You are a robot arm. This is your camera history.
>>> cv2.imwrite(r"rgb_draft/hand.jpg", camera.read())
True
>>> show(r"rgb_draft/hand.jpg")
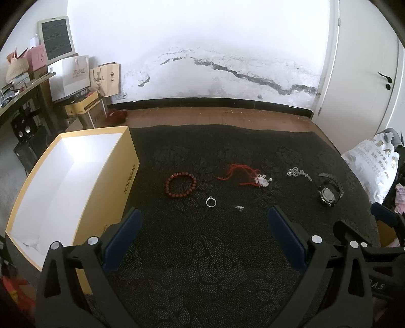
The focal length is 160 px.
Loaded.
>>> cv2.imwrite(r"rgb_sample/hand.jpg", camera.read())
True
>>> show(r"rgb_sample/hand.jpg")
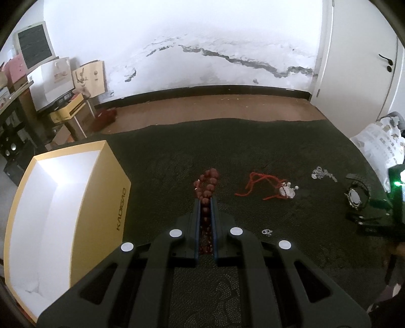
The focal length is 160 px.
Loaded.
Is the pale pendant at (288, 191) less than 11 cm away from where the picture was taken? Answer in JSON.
{"answer": false}
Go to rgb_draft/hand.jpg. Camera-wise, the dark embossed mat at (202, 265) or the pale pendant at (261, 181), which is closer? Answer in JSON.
{"answer": "dark embossed mat"}
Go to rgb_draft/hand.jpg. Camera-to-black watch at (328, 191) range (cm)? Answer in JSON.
{"answer_cm": 28.2}
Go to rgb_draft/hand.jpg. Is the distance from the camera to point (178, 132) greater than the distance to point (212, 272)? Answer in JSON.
{"answer": true}
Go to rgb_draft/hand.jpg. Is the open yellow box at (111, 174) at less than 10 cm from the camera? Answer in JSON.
{"answer": false}
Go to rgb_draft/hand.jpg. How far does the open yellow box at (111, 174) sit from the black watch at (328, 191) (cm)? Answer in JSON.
{"answer_cm": 46.8}
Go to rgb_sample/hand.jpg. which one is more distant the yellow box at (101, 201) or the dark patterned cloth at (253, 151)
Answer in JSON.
{"answer": "dark patterned cloth"}
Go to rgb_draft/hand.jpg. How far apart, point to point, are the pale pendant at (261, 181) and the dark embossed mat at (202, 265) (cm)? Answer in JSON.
{"answer_cm": 21.2}
